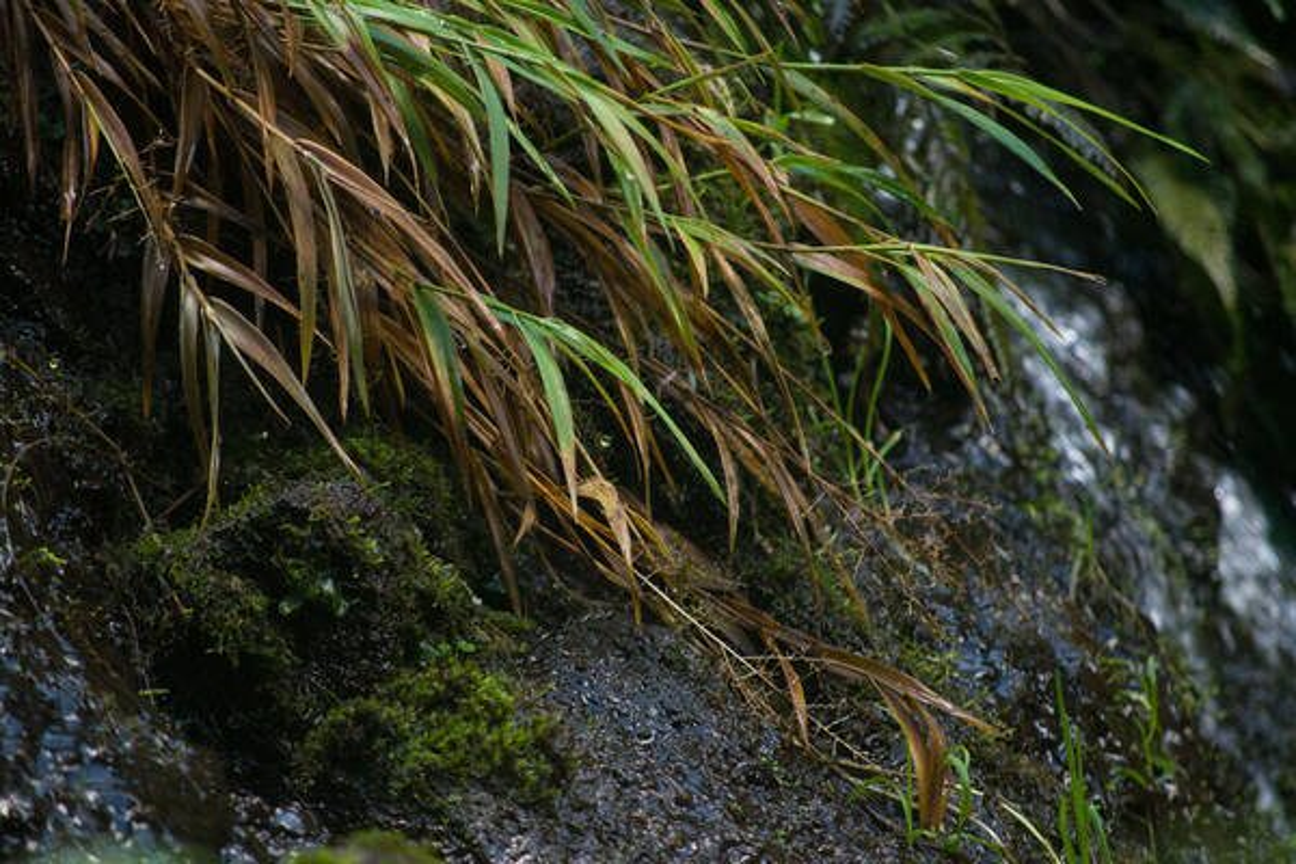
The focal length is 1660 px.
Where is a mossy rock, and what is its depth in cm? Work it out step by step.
Position in the image: (292, 614)
Opposite edges: (154, 657), (452, 567)
Size in pixels = sqrt((452 - 154)^2 + (657 - 567)^2) = 311 px
True size ≈ 22.0 cm
Depth = focal length * true size / size in pixels = 1660 * 22.0 / 311 = 117.4 cm
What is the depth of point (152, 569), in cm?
115.5
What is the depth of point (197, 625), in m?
1.15
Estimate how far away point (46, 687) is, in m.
1.03
